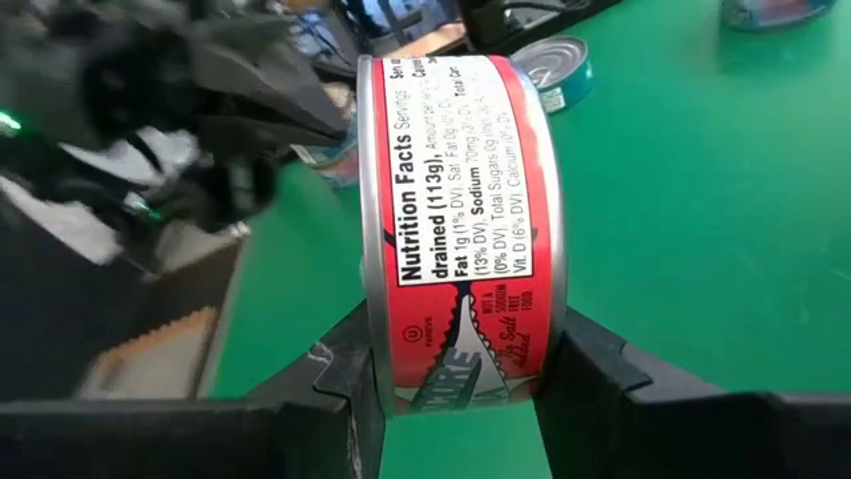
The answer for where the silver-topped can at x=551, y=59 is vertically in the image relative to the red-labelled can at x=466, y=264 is up.
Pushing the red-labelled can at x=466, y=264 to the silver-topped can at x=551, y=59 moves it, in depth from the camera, farther
